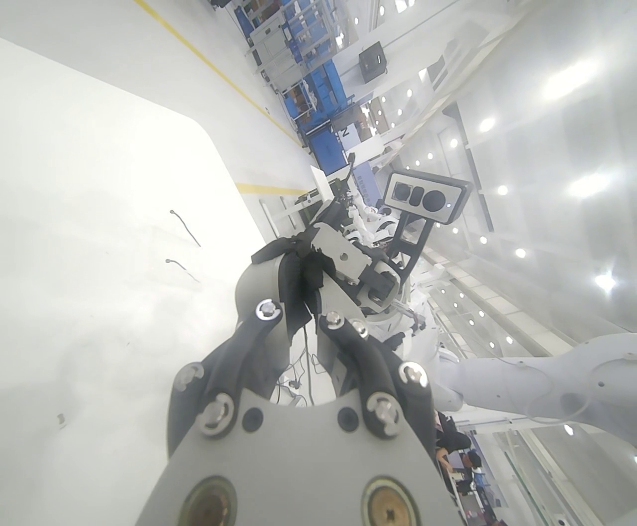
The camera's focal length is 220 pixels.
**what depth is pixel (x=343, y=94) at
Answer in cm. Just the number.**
535.7

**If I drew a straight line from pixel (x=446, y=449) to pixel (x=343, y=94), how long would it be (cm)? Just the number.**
697.1

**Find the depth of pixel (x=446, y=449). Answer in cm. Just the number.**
289.9

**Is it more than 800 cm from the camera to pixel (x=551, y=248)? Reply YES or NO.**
NO

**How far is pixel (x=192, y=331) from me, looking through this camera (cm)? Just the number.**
33.9

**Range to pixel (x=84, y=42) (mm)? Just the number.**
1136

